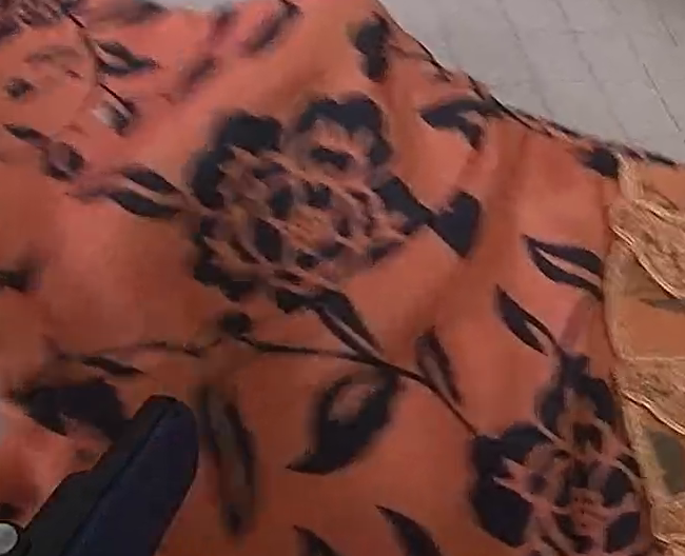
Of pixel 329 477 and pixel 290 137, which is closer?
pixel 329 477

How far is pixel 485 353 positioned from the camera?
0.554 ft

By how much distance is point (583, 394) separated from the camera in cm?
16.4

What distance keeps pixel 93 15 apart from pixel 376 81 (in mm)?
140

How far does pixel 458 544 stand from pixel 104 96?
19.0 centimetres

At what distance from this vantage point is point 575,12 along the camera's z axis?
0.30 metres

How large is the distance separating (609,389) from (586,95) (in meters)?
0.16

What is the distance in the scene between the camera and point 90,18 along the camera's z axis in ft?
0.82

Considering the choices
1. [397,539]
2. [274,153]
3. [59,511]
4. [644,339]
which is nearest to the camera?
[59,511]

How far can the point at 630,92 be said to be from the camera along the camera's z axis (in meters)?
0.27

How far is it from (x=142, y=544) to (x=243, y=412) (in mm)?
64

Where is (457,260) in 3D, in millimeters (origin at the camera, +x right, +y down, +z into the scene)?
(32, -5, 180)

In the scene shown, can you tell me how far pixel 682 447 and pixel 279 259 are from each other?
121mm

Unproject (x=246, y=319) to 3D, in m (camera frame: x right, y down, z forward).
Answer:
(-0.025, 0.011, 0.167)

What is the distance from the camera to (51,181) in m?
0.19

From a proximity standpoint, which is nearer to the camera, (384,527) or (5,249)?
(384,527)

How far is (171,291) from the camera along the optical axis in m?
0.17

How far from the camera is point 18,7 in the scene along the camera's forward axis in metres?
0.25

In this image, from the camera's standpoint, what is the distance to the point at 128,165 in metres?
0.18

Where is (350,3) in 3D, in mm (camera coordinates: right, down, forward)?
(0, -93, 207)

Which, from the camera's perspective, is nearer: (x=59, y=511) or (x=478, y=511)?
(x=59, y=511)

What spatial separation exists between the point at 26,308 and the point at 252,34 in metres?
0.12

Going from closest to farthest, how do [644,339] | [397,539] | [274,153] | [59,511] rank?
[59,511]
[397,539]
[644,339]
[274,153]
